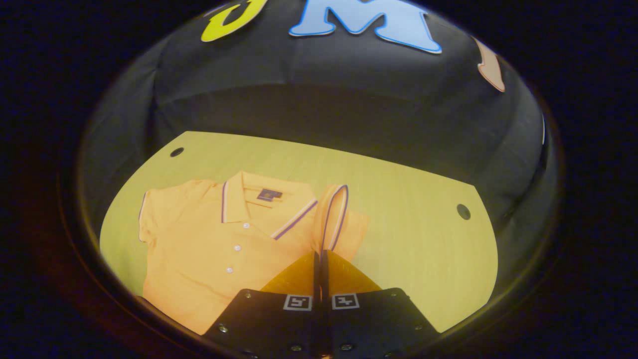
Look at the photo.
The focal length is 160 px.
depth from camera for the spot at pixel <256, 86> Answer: It's 11.9 inches away.
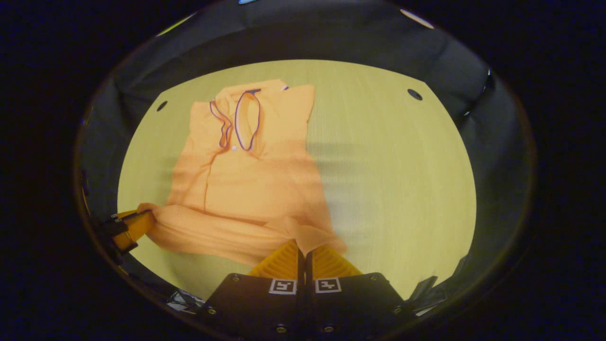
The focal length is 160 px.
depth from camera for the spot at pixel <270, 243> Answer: It's 7.1 inches away.
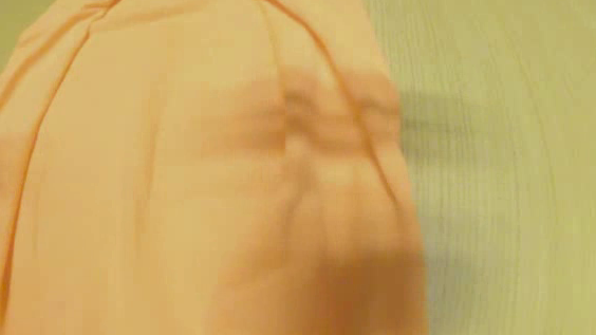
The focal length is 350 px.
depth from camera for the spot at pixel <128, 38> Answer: It's 7.5 inches away.
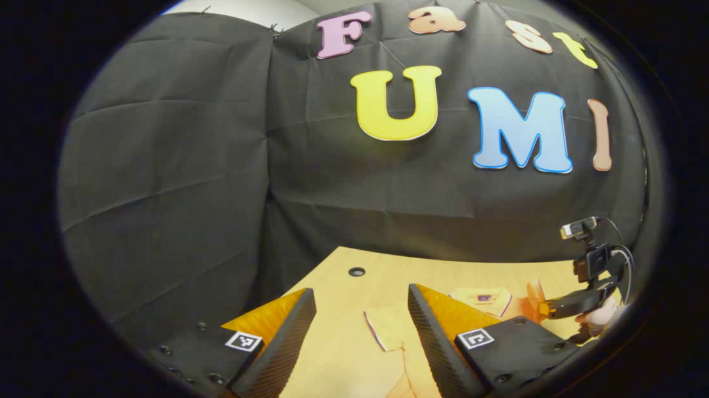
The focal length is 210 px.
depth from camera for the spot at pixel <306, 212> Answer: It's 36.2 inches away.
